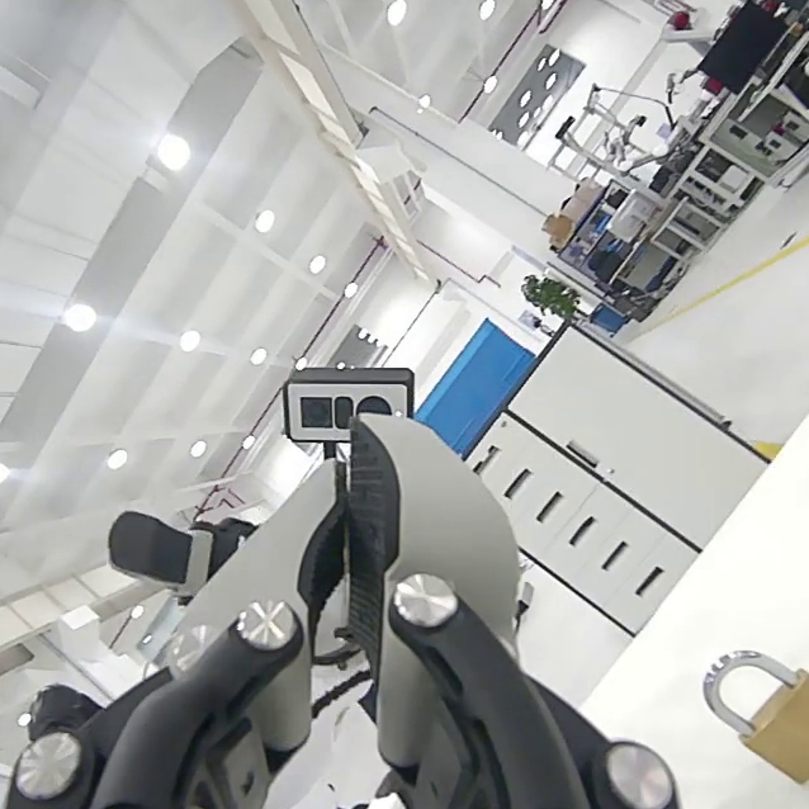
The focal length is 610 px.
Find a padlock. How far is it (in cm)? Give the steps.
Pixel: (802, 723)
Opposite edges: (749, 747), (802, 671)
Size in the image = √((802 - 749)² + (747 - 671)²) = 93 px
True size ≈ 4.3 cm
Distance = focal length × true size / size in the image = 610 × 4.3 / 93 = 28.2 cm
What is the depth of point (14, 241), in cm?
338.1
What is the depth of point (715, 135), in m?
4.703
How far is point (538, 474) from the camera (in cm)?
249.8
